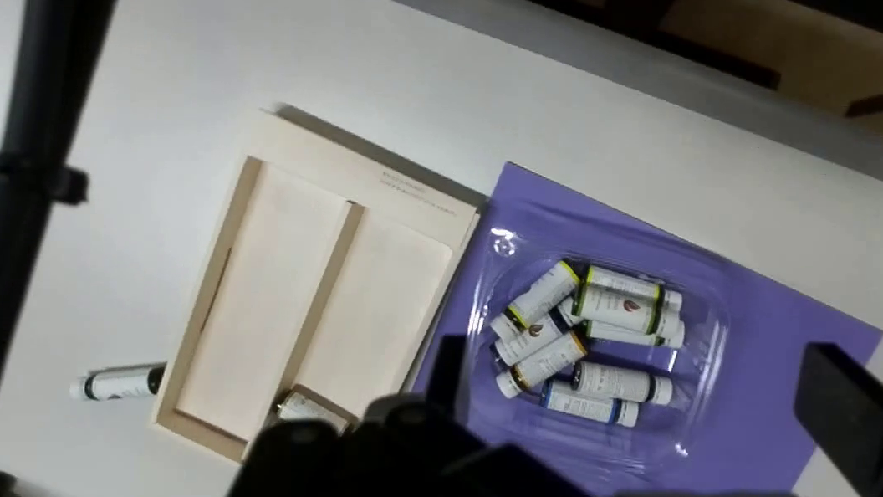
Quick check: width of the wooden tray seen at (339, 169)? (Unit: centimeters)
Around 18.6 cm, I'd say.

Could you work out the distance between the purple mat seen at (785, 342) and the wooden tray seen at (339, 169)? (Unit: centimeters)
Close to 38.0 cm.

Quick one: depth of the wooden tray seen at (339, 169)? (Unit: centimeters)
It's 46.4 cm away.

